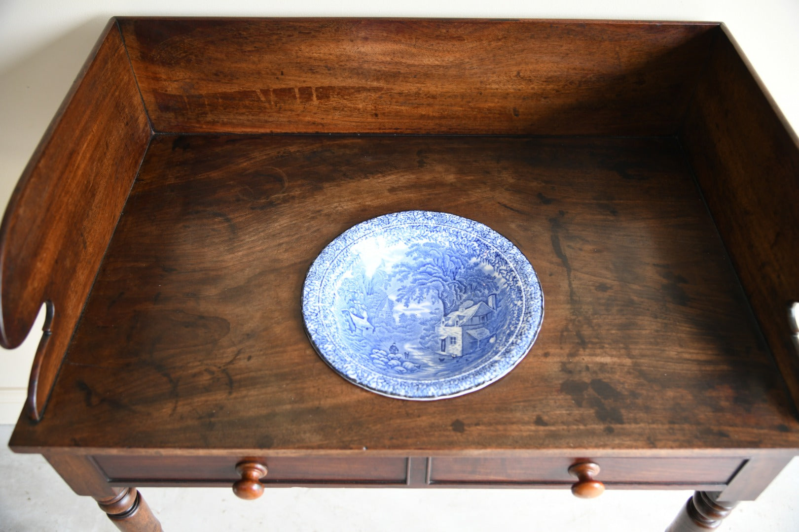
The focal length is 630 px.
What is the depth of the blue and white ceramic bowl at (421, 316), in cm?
97.1
